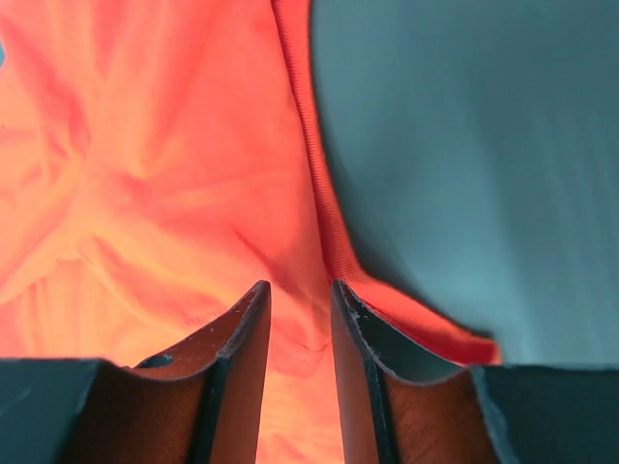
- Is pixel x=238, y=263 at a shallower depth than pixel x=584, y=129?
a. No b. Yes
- a
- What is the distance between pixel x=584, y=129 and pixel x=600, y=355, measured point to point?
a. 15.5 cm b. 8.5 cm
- b
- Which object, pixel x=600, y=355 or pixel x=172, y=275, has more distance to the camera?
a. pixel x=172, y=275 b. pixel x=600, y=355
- a
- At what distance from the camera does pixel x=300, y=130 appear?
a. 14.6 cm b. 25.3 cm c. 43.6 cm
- a
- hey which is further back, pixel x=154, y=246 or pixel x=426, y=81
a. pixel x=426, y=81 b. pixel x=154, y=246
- b
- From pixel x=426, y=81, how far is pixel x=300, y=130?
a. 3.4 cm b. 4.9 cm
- b
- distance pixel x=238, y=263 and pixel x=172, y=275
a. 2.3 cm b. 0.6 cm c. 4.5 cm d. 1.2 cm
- c
